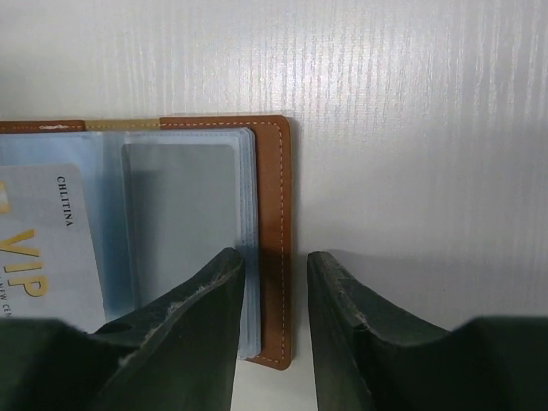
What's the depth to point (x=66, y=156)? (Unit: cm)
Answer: ~17.3cm.
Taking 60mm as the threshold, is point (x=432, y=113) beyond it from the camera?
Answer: Yes.
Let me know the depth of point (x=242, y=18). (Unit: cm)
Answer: ~15.0cm.
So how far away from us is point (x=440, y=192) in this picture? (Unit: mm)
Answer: ~137mm.
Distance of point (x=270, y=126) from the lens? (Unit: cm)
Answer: ~14.5cm.
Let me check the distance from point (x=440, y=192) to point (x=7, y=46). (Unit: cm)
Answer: ~21.1cm.
